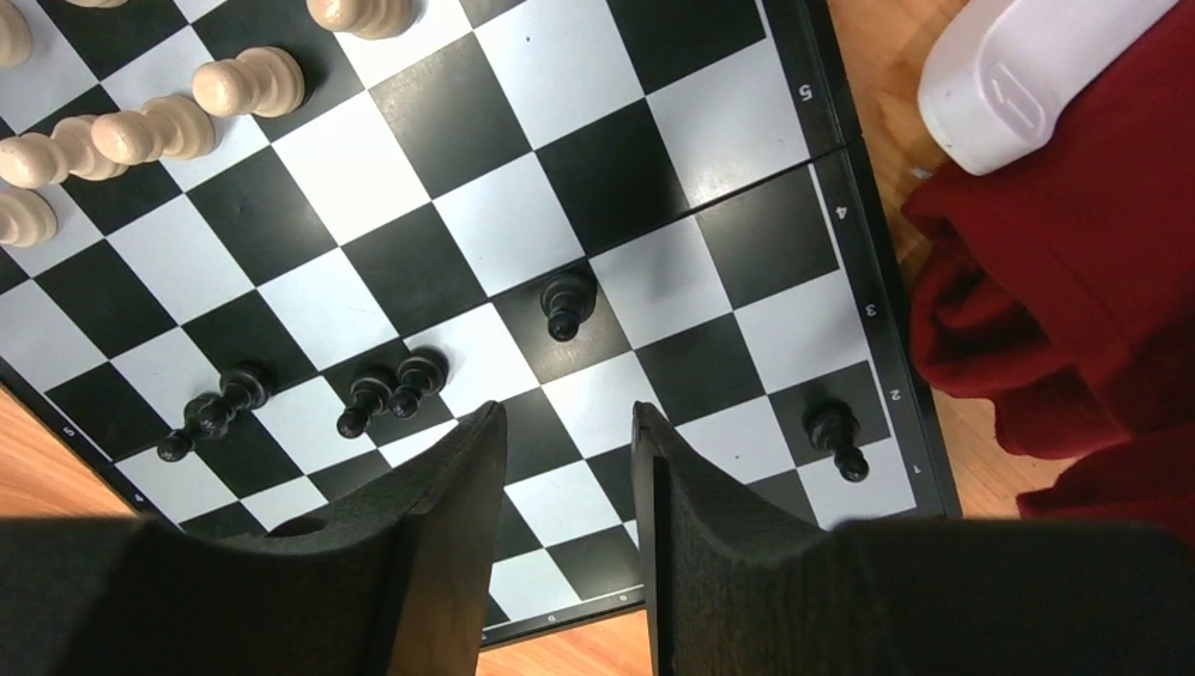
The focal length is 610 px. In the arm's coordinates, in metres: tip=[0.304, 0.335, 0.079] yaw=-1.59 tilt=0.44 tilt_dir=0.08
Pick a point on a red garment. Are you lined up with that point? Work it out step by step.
Red garment: pixel (1051, 323)
Spot straight below the gripper: (578, 346)
Error right in the picture ≈ 0.106 m
Error up in the picture ≈ 0.028 m
Picture right, in the arm's axes = (cos(yaw), sin(yaw)) = (cos(-1.59), sin(-1.59)) = (-0.019, -1.000)
Picture up, in the arm's axes = (-sin(yaw), cos(yaw)) = (1.000, -0.019)
Move = error right · picture right + error up · picture up = 0.106 · (-0.019, -1.000) + 0.028 · (1.000, -0.019) = (0.026, -0.107) m
Goal = tip + move = (0.304, 0.335) + (0.026, -0.107) = (0.330, 0.228) m
Length of the move = √(0.026² + (-0.107)²) = 0.110 m
Lined up (within 0.02 m)? 0.110 ≥ 0.02, so no
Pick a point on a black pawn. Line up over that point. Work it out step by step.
Black pawn: pixel (570, 292)
Spot straight below the gripper: (578, 346)
Error right in the picture ≈ -0.001 m
Error up in the picture ≈ 0.021 m
Picture right, in the arm's axes = (cos(yaw), sin(yaw)) = (cos(-1.59), sin(-1.59)) = (-0.019, -1.000)
Picture up, in the arm's axes = (-sin(yaw), cos(yaw)) = (1.000, -0.019)
Move = error right · picture right + error up · picture up = -0.001 · (-0.019, -1.000) + 0.021 · (1.000, -0.019) = (0.021, 0.001) m
Goal = tip + move = (0.304, 0.335) + (0.021, 0.001) = (0.325, 0.336) m
Length of the move = √(0.021² + 0.001²) = 0.021 m
Lined up to begin with (within 0.02 m)? 0.021 ≥ 0.02, so no
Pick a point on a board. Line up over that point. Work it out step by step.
Board: pixel (616, 140)
Spot straight below the gripper: (578, 346)
Error right in the picture ≈ 0.011 m
Error up in the picture ≈ 0.061 m
Picture right, in the arm's axes = (cos(yaw), sin(yaw)) = (cos(-1.59), sin(-1.59)) = (-0.019, -1.000)
Picture up, in the arm's axes = (-sin(yaw), cos(yaw)) = (1.000, -0.019)
Move = error right · picture right + error up · picture up = 0.011 · (-0.019, -1.000) + 0.061 · (1.000, -0.019) = (0.061, -0.012) m
Goal = tip + move = (0.304, 0.335) + (0.061, -0.012) = (0.365, 0.323) m
Length of the move = √(0.061² + (-0.012)²) = 0.062 m
Lined up to begin with (within 0.02 m)? 0.062 ≥ 0.02, so no
